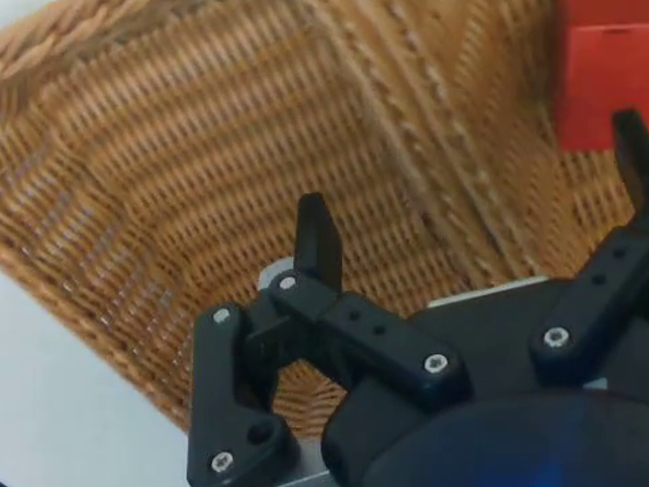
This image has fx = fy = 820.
Give a pixel on a red cube, and its distance along the optical axis in centimeters.

(634, 49), 27cm

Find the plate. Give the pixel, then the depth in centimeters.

no plate visible

